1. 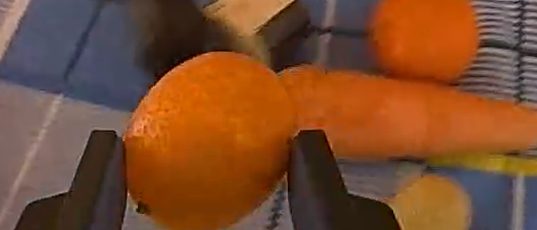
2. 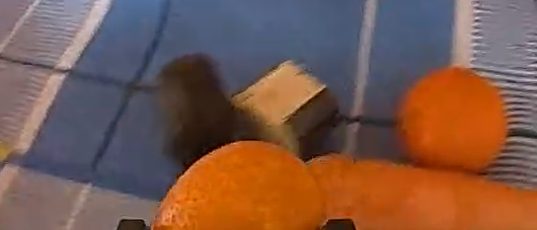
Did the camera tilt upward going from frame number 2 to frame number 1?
no
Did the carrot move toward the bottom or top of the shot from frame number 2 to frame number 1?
top
